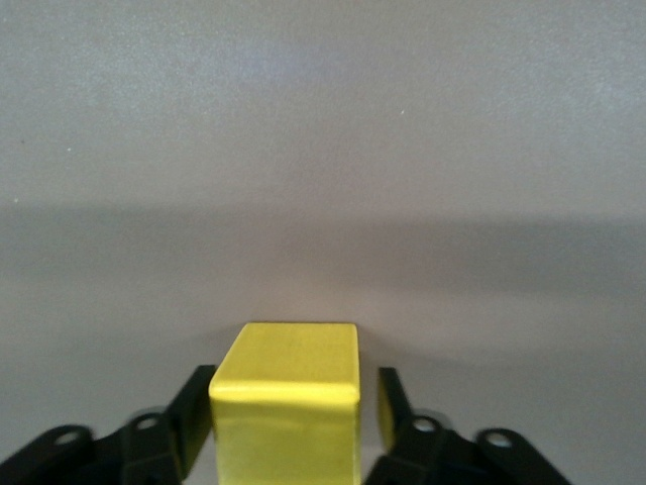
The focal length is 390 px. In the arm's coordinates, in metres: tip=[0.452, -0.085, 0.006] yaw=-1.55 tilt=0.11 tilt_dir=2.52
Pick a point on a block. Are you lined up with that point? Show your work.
Block: at (287, 403)
Where the gripper would land: (299, 386)
Gap right in the picture ≈ 0.001 m
Gap up in the picture ≈ 0.016 m (measured parallel to the ground, though from here the point appears below the landing spot)
Picture right, in the arm's axes = (cos(yaw), sin(yaw)) = (cos(-1.55), sin(-1.55)) = (0.021, -1.000)
Picture up, in the arm's axes = (-sin(yaw), cos(yaw)) = (1.000, 0.021)
Move = gap right × picture right + gap up × picture up = 0.001 × (0.021, -1.000) + 0.016 × (1.000, 0.021) = (0.016, -0.001) m
New position = tip + move = (0.452, -0.085) + (0.016, -0.001) = (0.468, -0.086) m
Distance to move = √(0.016² + (-0.001)²) = 0.016 m
Lined up (within 0.02 m)? 0.016 < 0.02, so yes
